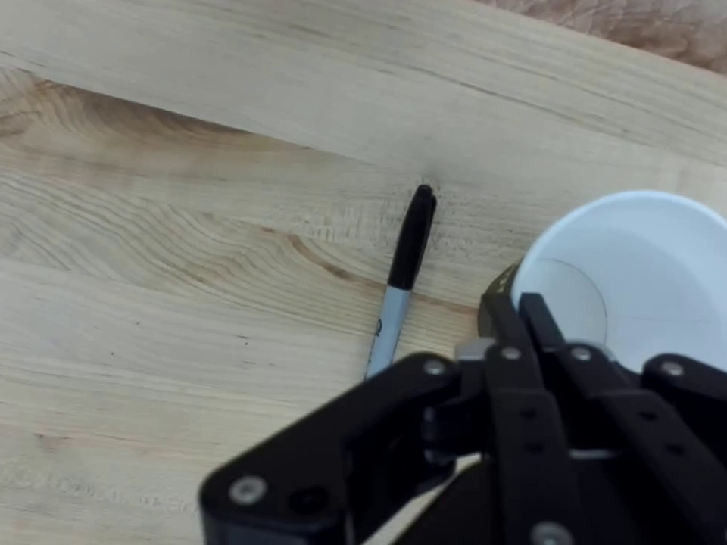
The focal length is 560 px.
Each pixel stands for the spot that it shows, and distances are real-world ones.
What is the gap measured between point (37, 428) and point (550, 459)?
28.5 centimetres

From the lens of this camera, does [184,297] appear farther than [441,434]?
Yes

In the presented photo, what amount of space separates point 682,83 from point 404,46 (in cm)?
13.7

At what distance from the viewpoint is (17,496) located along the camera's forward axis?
29.6 cm

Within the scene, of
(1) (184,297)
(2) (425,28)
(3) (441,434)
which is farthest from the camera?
(1) (184,297)

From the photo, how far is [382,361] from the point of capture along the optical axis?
0.27m

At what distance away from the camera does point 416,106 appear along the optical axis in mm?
264

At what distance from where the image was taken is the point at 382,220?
272 mm

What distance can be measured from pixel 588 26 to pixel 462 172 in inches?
3.57

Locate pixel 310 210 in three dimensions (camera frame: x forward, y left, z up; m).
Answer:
(0.272, 0.025, 0.030)

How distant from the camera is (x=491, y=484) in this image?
8.7 centimetres

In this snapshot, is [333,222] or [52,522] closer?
[333,222]

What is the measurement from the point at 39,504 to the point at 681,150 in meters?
0.37

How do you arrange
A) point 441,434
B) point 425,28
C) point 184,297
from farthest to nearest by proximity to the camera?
point 184,297 > point 425,28 > point 441,434

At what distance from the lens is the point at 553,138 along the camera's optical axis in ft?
0.87

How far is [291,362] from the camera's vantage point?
0.28 meters

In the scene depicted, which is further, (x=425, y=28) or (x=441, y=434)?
(x=425, y=28)

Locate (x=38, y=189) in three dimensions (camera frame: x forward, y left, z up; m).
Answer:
(0.274, 0.150, 0.039)

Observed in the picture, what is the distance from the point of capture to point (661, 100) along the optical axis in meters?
0.26

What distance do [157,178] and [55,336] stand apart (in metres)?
0.09

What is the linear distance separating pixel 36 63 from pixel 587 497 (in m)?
0.29

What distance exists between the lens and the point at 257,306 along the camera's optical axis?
0.918 ft

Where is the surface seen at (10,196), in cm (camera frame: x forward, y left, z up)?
(27.4, 16.2, 3.5)
